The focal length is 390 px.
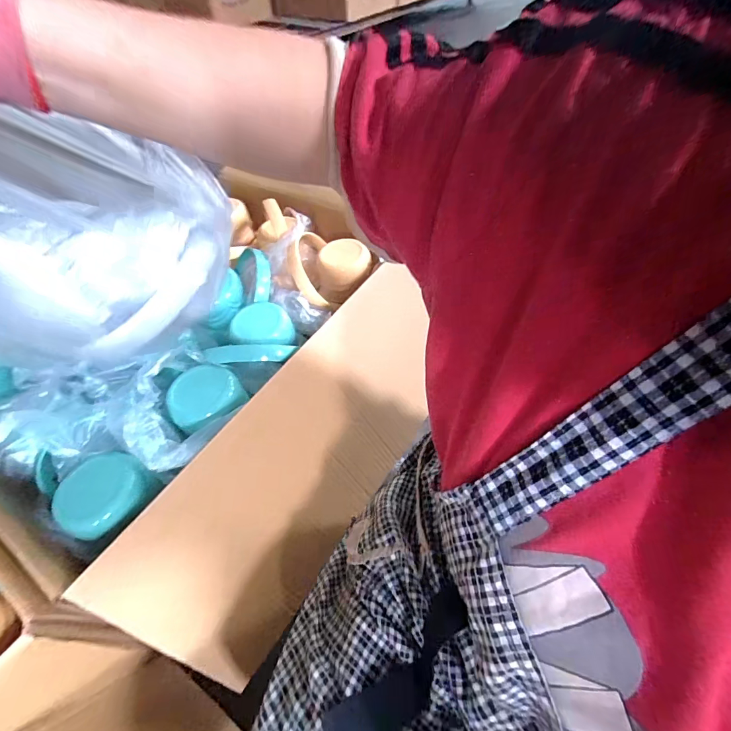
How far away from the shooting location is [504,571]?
204 mm

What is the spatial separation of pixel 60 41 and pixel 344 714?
0.46 m

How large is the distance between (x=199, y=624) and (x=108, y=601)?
10.8cm

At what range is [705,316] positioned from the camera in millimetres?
135

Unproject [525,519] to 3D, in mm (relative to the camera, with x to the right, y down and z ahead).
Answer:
(81, 78, 195)

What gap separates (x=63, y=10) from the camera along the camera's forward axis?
0.607ft

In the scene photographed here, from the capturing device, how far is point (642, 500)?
160mm

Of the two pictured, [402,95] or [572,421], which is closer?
[572,421]

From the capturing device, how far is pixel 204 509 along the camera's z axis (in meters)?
0.46

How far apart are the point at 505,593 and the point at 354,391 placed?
41.6cm

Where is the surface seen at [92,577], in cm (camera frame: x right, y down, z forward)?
(-27.5, 21.4, 39.0)

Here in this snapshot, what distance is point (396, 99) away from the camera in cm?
20.4

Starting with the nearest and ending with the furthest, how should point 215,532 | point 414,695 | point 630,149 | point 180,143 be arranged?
point 630,149, point 180,143, point 414,695, point 215,532

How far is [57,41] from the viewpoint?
0.19 m

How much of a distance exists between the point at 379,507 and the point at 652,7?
392 mm

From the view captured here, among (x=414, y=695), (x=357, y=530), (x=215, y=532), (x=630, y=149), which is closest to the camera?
(x=630, y=149)

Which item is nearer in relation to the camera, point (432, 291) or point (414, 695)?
point (432, 291)

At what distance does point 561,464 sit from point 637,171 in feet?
0.40

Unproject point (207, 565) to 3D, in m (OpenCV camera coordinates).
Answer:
(-0.189, 0.240, 0.463)

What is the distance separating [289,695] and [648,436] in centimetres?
35.0

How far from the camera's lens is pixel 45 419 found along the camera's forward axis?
0.49 m

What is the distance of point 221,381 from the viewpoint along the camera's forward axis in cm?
55.3
